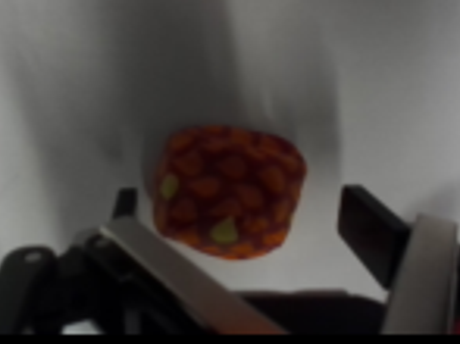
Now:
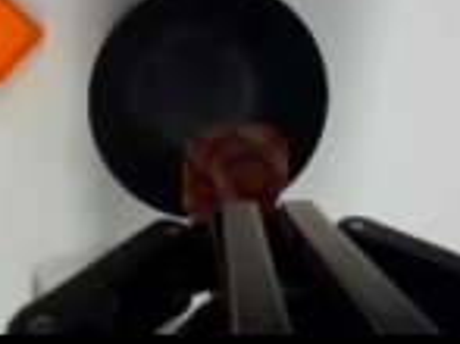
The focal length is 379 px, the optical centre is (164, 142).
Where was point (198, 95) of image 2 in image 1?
out of view
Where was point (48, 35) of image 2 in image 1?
out of view
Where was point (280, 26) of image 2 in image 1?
out of view
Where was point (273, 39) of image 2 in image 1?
out of view
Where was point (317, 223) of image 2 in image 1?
on the gripper
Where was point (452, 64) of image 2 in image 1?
out of view
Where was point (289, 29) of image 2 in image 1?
out of view
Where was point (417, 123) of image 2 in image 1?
out of view
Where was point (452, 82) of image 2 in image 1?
out of view
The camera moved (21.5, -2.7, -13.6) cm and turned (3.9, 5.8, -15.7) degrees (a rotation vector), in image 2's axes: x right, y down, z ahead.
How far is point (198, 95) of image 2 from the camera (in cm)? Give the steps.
Match in image 1: out of view, so can't triangulate
Depth by eye ≈ 32.9 cm
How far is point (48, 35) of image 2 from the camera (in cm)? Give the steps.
Match in image 1: out of view, so can't triangulate
Depth by eye ≈ 31.2 cm
